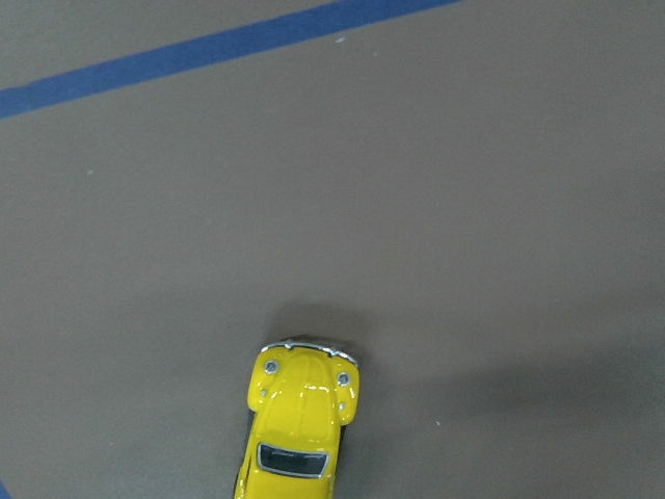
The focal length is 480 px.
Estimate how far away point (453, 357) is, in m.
0.227
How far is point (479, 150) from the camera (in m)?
0.195
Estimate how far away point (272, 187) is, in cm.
20.0
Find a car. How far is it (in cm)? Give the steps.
Location: (303, 392)
Endpoints: (251, 415), (344, 428)
Span in pixels = √((344 − 251)² + (428 − 415)²) = 94 px
Physical span ≈ 4.1 cm
Distance = focal length × physical span ÷ span in pixels = 480 × 4.1 ÷ 94 = 20.9 cm
